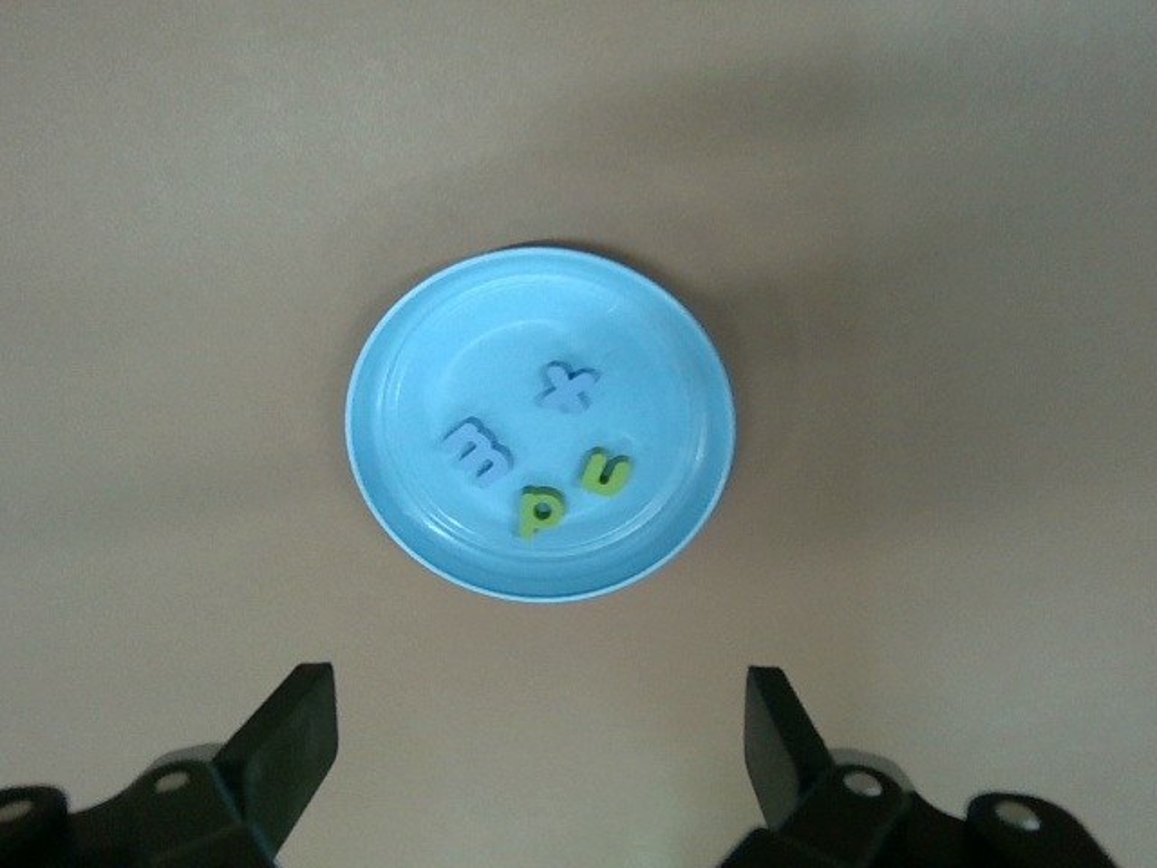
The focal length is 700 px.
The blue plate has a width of 8 in.
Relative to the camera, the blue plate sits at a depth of 15 in.
